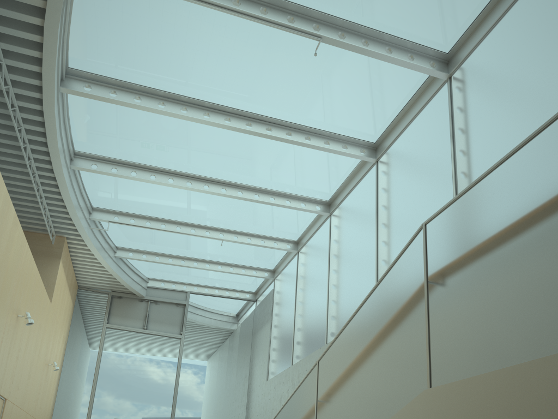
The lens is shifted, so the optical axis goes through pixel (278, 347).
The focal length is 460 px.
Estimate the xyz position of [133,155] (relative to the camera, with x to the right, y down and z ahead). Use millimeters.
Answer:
(-2334, -3078, 7413)

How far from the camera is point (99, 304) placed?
39.3ft

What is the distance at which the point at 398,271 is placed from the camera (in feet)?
9.74

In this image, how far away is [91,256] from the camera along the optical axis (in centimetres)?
1005

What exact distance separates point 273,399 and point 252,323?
11.5 ft

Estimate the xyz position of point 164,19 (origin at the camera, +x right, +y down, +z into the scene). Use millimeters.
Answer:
(-1260, -3609, 5087)

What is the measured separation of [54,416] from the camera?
11.0 metres

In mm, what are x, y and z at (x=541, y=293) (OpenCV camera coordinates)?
(1060, -222, 1871)

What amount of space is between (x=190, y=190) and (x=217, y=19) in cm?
312

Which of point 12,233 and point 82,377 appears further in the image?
point 82,377

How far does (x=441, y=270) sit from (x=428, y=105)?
4.47 m

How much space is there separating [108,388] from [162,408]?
1406mm

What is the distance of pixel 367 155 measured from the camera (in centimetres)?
710

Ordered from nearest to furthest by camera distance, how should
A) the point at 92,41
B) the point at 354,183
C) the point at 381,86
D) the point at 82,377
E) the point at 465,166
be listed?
the point at 465,166
the point at 92,41
the point at 381,86
the point at 354,183
the point at 82,377

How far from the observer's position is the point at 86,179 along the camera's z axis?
8.05 m

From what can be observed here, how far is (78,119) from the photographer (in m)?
6.61

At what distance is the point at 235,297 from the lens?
13216 mm

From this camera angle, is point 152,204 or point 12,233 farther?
point 152,204

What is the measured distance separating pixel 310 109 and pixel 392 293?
4.51 meters

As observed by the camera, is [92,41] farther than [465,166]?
Yes

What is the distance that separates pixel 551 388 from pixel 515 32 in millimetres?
4539

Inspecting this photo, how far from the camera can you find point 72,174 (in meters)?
7.53

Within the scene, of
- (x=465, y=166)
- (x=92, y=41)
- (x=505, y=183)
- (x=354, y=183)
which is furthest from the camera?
(x=354, y=183)
